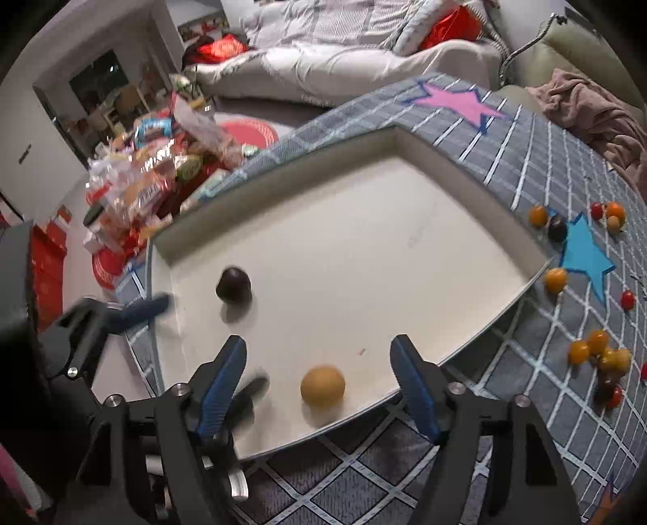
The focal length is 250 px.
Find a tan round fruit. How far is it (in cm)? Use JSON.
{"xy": [322, 385], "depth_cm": 12.7}
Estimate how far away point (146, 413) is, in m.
0.063
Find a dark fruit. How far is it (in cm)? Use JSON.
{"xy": [234, 286], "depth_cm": 16.8}
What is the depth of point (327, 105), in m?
1.118
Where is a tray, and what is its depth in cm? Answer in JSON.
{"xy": [364, 241], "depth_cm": 19.2}
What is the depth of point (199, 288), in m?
0.199
